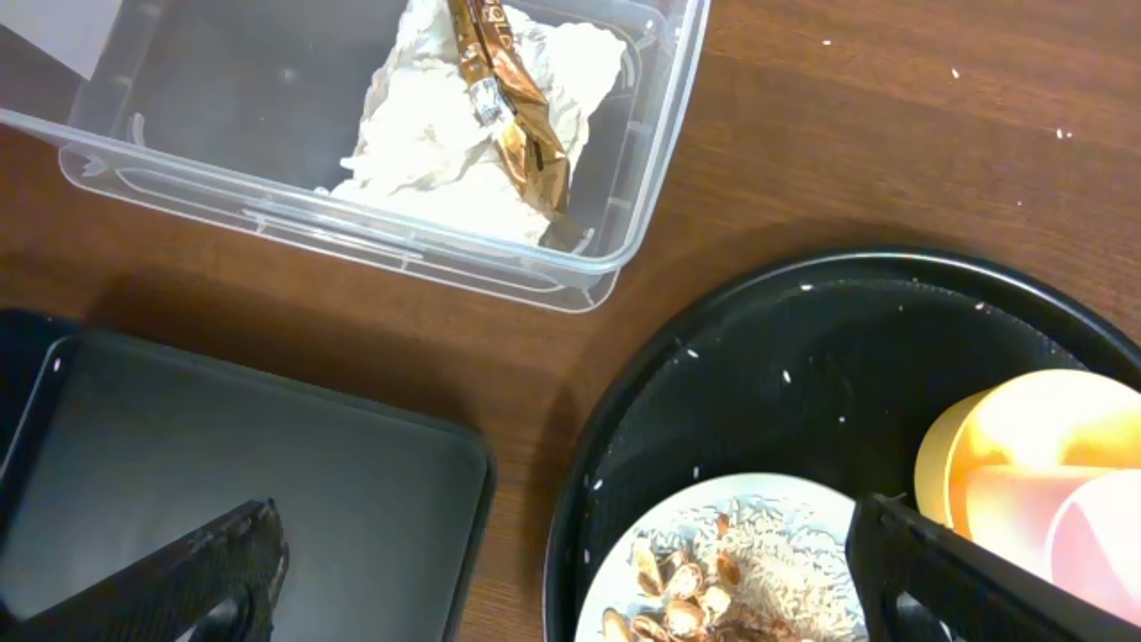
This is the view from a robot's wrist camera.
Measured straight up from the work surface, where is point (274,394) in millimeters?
0
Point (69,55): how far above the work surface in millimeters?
43
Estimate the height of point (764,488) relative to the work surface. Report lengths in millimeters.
16
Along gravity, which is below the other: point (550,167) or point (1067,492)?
point (550,167)
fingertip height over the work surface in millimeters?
222
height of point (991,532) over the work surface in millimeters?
58
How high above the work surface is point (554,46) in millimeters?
26
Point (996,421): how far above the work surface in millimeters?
23
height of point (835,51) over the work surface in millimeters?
0
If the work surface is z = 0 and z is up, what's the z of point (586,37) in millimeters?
24
